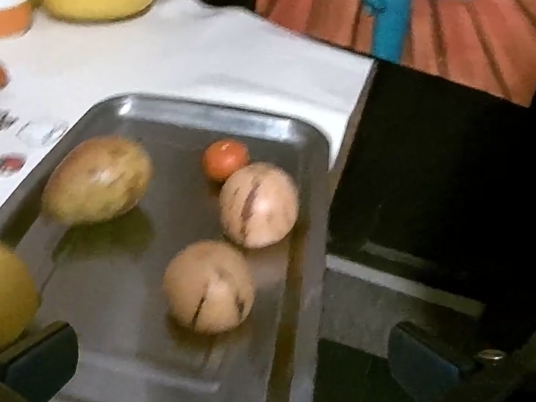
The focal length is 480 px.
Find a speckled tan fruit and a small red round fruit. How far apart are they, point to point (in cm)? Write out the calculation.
Speckled tan fruit: pixel (207, 285), depth: about 23.1 cm
Small red round fruit: pixel (225, 154), depth: about 34.1 cm
Gap in the image plane: about 7.6 cm
Depth gap = 34.1 - 23.1 = 11.0 cm
Straight-line distance = sqrt(gap in the image plane^2 + depth gap^2) = sqrt(7.6^2 + 11.0^2) = 13.4 cm
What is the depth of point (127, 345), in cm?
23.7
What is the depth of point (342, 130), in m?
0.433
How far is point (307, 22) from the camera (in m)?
0.904
